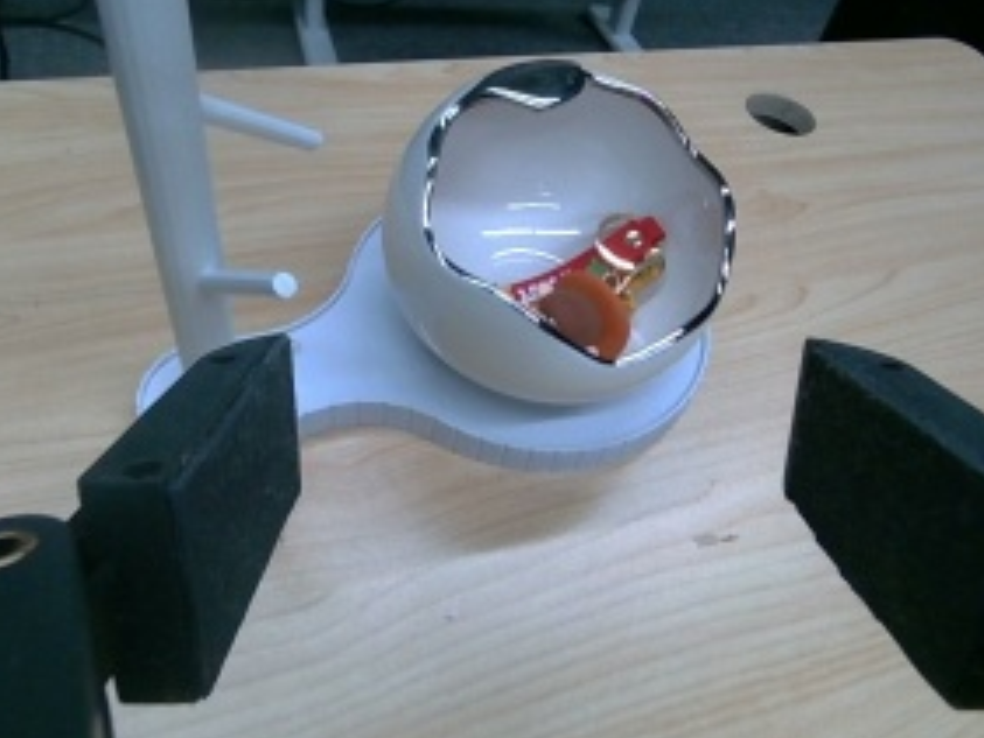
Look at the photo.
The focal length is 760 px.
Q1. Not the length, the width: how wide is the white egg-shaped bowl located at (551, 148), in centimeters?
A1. 12.2 centimeters.

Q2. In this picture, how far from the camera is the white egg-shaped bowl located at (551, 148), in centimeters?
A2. 32.4 centimeters.

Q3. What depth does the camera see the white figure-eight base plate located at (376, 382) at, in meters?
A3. 0.307 meters.

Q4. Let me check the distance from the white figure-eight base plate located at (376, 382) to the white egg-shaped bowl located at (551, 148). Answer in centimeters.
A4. 12.4 centimeters.

